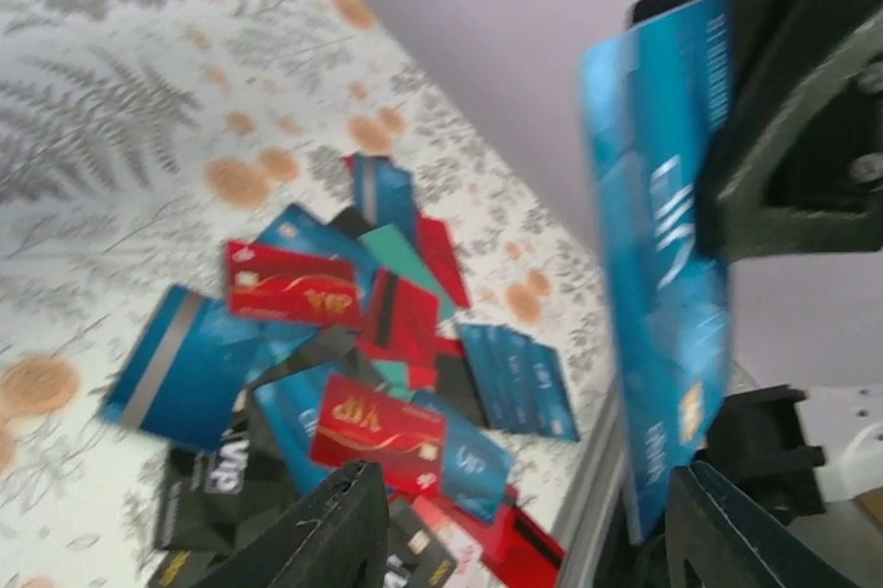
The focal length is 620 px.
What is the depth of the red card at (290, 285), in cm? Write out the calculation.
Real size ≈ 8.2 cm
Edges: (228, 277), (358, 294)
Size in the image = √((358 - 228)² + (294 - 277)²) = 131 px
Depth = focal length × real size / size in the image = 620 × 8.2 / 131 = 38.8 cm
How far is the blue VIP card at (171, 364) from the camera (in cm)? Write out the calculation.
Real size ≈ 5.5 cm
Edges: (134, 347), (238, 394)
Size in the image = √((238 - 134)² + (394 - 347)²) = 114 px
Depth = focal length × real size / size in the image = 620 × 5.5 / 114 = 29.9 cm
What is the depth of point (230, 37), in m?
0.474
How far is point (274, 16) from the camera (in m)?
0.525
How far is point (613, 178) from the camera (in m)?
0.081
